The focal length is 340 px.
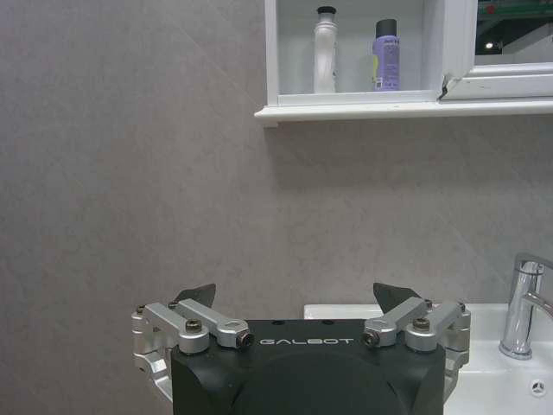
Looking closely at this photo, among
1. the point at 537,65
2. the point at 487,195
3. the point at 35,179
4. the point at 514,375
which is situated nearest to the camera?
the point at 537,65

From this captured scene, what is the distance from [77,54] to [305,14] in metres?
0.455

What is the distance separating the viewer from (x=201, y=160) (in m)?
0.687

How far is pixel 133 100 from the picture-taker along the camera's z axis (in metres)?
0.677

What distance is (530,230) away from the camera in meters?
0.664

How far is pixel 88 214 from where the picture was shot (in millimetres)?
720

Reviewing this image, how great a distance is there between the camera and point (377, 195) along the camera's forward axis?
0.673 m

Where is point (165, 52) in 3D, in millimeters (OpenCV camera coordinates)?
(-219, -312, 659)

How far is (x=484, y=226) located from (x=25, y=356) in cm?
104.9

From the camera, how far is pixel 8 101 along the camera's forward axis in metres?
0.694

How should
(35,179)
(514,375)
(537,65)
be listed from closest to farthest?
(537,65) → (514,375) → (35,179)

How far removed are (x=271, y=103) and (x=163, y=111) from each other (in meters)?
0.245

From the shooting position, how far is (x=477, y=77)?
0.523 metres

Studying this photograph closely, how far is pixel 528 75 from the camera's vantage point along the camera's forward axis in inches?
20.33

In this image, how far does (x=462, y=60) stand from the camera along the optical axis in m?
0.521

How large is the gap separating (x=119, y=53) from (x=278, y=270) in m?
0.537

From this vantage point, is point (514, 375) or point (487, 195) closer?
point (514, 375)

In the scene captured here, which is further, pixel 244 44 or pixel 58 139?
pixel 58 139

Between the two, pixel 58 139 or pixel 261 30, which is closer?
pixel 261 30

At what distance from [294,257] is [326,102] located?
0.313m

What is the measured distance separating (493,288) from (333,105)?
0.498 metres

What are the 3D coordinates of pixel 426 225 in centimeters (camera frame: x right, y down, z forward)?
(29.6, 2.6, 67.5)

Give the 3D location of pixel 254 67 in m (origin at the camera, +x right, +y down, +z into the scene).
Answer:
(-0.045, -0.278, 0.653)
